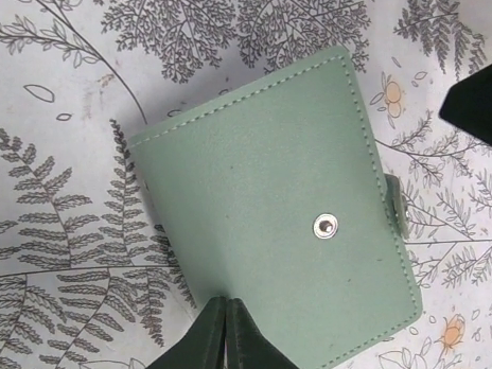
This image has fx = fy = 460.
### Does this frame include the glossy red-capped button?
No.

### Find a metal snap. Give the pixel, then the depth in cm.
(324, 226), 15.8 centimeters

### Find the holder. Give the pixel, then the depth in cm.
(269, 203), 15.1 centimeters

